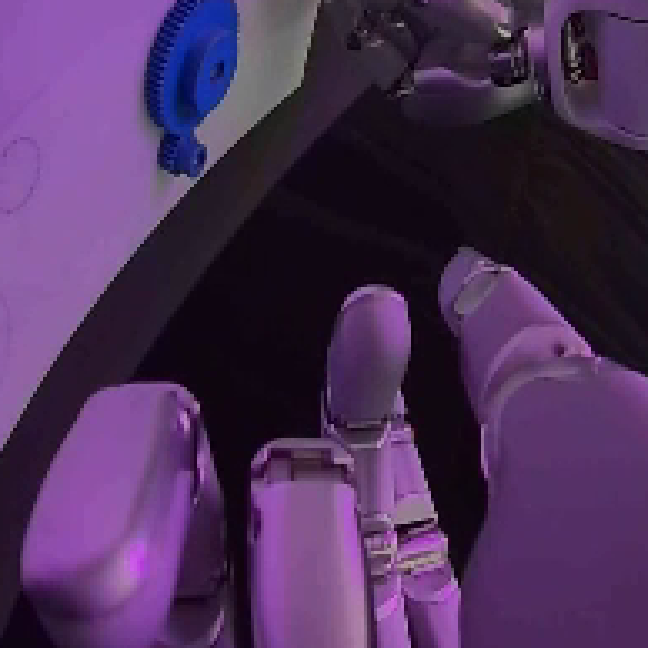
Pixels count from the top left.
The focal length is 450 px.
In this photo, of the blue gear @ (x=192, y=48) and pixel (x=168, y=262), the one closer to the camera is the blue gear @ (x=192, y=48).
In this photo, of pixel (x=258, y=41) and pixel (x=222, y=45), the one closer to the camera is pixel (x=222, y=45).
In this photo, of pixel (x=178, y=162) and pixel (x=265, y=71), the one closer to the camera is pixel (x=178, y=162).
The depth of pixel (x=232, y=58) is 22.6 cm.
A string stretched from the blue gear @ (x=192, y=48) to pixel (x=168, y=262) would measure 13.4 cm.
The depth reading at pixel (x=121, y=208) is 22.9 cm.
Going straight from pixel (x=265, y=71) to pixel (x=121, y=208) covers 12.8 cm.
